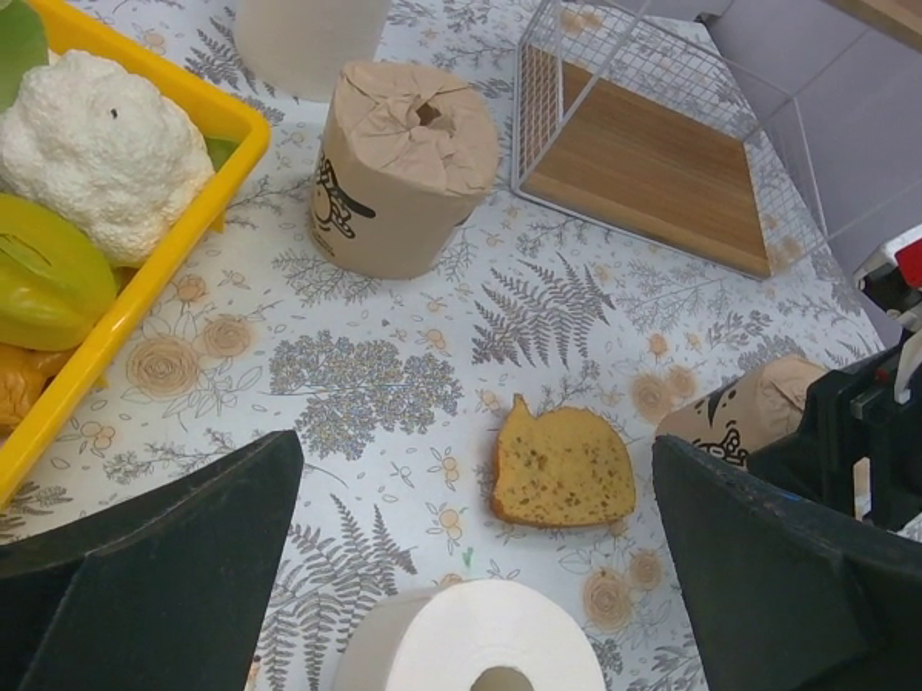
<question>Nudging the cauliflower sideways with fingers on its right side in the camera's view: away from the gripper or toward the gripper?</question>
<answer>Away from the gripper</answer>
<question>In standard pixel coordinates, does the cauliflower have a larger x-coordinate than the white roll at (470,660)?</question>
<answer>No</answer>
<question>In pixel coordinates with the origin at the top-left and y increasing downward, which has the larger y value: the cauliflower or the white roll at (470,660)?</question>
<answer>The white roll</answer>
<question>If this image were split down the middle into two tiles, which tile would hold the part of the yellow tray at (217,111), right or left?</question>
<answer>Left</answer>
